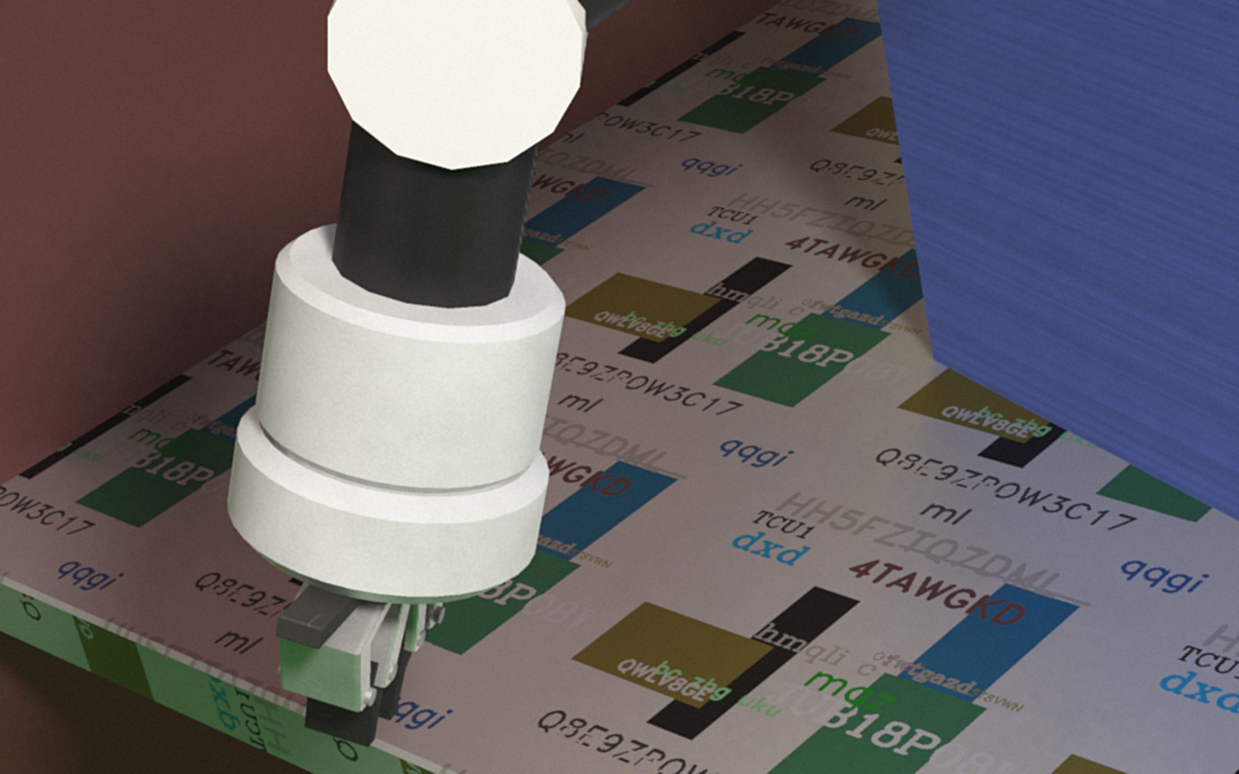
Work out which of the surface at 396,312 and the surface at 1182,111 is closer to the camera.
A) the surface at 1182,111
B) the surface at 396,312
B

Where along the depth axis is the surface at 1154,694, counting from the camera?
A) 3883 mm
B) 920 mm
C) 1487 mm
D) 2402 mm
B

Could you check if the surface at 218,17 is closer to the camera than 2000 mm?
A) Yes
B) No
A

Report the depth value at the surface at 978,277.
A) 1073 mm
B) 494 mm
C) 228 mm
A

